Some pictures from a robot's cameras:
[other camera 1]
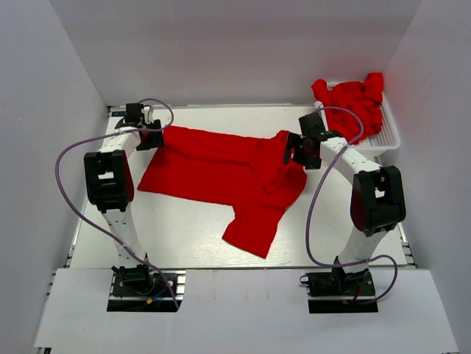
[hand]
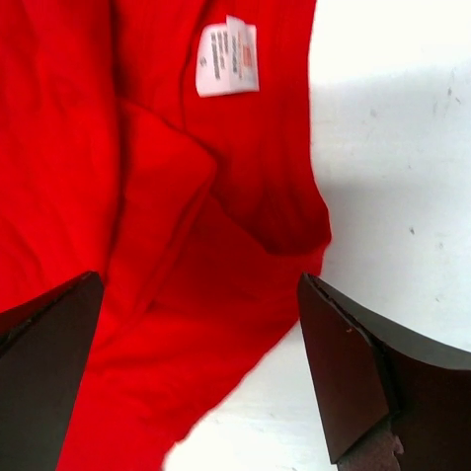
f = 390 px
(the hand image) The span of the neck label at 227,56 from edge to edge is 2.7 cm.
